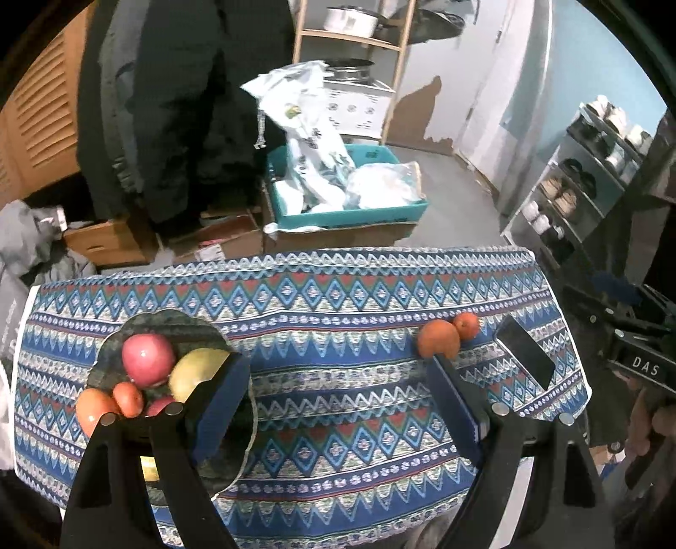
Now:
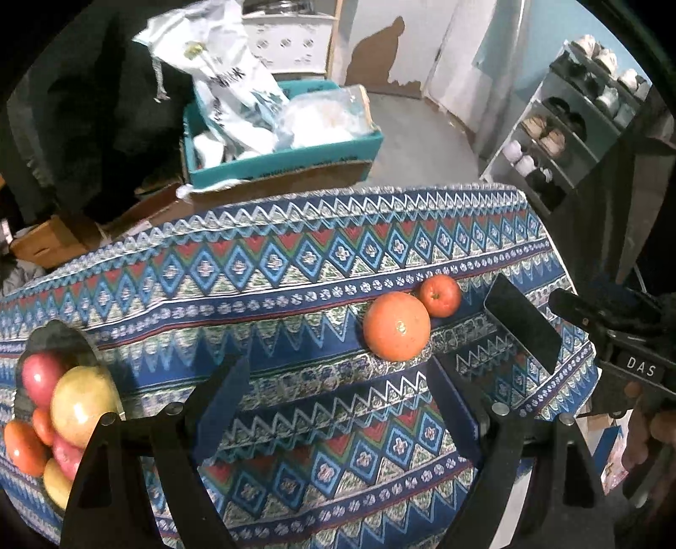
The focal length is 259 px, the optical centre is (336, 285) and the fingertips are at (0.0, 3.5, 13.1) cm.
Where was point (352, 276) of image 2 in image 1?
[408, 309]
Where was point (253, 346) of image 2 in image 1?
[345, 348]
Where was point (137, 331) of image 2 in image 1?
[251, 330]
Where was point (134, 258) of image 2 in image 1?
[248, 275]
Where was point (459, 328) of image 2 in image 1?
[477, 350]
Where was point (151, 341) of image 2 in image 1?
[267, 337]
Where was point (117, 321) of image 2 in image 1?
[229, 320]
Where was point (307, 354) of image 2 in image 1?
[379, 357]
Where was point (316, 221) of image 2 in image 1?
[386, 269]
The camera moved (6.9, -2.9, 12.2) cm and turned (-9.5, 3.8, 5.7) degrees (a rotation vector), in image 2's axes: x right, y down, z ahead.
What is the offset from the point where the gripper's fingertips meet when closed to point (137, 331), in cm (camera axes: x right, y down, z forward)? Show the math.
Same point in image 1: (251, 330)
Lens distortion: too large to triangulate
Depth by eye ≈ 19.9 cm
Right of the camera ≈ -19.7 cm
Down from the camera ≈ 4.6 cm
From the fingertips = (right, down, depth) - fingertips = (-19.7, 4.6, 19.9) - (0.0, 3.5, 13.1) = (-19.7, 1.1, 6.8) cm
If I closed now, would that point be between the fingertips? no
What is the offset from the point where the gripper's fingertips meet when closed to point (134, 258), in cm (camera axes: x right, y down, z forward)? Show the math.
Same point in image 1: (248, 275)
Lens distortion: too large to triangulate
Depth by eye ≈ 22.1 cm
Right of the camera ≈ -22.3 cm
Down from the camera ≈ -3.0 cm
From the fingertips = (right, down, depth) - fingertips = (-22.3, -3.0, 22.1) - (0.0, 3.5, 13.1) = (-22.3, -6.5, 9.0) cm
If I closed now, would that point be between the fingertips? no
